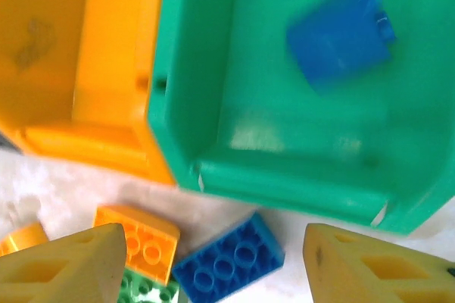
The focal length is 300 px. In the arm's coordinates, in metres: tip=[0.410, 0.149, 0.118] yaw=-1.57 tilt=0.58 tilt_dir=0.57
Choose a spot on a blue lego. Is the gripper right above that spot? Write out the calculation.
Blue lego: pixel (245, 254)
Spot straight below the gripper: (256, 196)
Offset right in the image ≈ -0.011 m
Offset up in the image ≈ -0.039 m
Image right, in the arm's axes = (cos(yaw), sin(yaw)) = (cos(-1.57), sin(-1.57)) = (0.001, -1.000)
Image up, in the arm's axes = (-sin(yaw), cos(yaw)) = (1.000, 0.001)
Move = offset right × image right + offset up × image up = -0.011 × (0.001, -1.000) + (-0.039) × (1.000, 0.001) = (-0.039, 0.011) m
New position = tip + move = (0.410, 0.149) + (-0.039, 0.011) = (0.371, 0.160) m
Length of the move = √((-0.039)² + 0.011²) = 0.041 m
Lined up (within 0.02 m)? 0.041 ≥ 0.02, so no
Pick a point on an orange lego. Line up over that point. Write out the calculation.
Orange lego: pixel (153, 238)
Spot straight below the gripper: (256, 196)
Offset right in the image ≈ -0.073 m
Offset up in the image ≈ -0.036 m
Image right, in the arm's axes = (cos(yaw), sin(yaw)) = (cos(-1.57), sin(-1.57)) = (0.001, -1.000)
Image up, in the arm's axes = (-sin(yaw), cos(yaw)) = (1.000, 0.001)
Move = offset right × image right + offset up × image up = -0.073 × (0.001, -1.000) + (-0.036) × (1.000, 0.001) = (-0.036, 0.073) m
New position = tip + move = (0.410, 0.149) + (-0.036, 0.073) = (0.374, 0.222) m
Length of the move = √((-0.036)² + 0.073²) = 0.081 m
Lined up before the move (within 0.02 m)? 0.081 ≥ 0.02, so no
